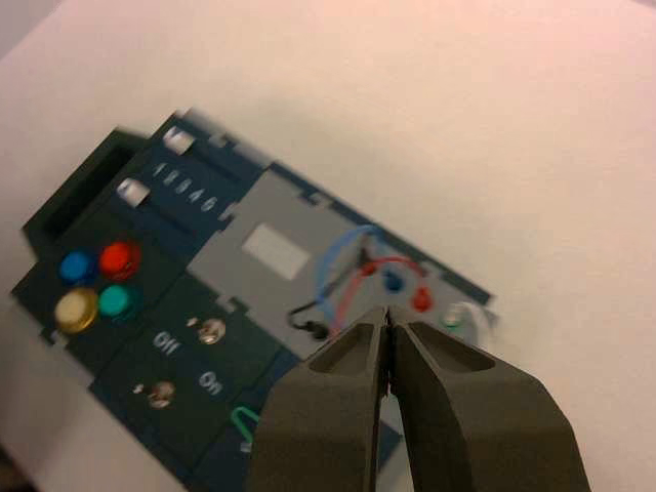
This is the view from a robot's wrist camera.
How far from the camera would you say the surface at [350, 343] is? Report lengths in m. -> 0.105
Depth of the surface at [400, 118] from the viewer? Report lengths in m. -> 0.447
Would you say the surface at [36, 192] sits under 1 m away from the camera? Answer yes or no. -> Yes.
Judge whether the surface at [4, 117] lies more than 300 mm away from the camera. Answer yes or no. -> Yes.
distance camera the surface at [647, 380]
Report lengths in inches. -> 12.8
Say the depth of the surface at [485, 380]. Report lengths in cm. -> 8.1
